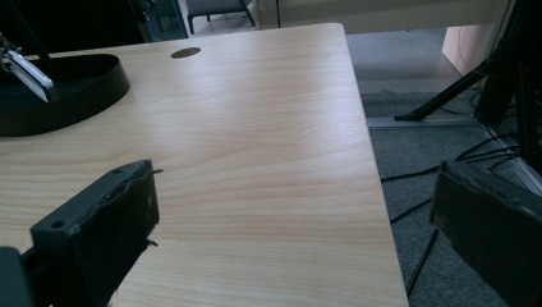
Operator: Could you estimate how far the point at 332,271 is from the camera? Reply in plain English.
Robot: Somewhere near 5.1 inches.
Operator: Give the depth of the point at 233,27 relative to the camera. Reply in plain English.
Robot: Approximately 126.2 inches.
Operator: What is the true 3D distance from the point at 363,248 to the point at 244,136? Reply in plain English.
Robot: Somewhere around 5.1 inches.
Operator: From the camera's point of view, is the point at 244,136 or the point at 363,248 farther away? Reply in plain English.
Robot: The point at 244,136 is deeper.
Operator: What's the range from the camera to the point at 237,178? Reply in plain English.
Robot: Roughly 7.5 inches.
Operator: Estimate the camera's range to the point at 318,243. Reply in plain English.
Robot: That's 5.6 inches.
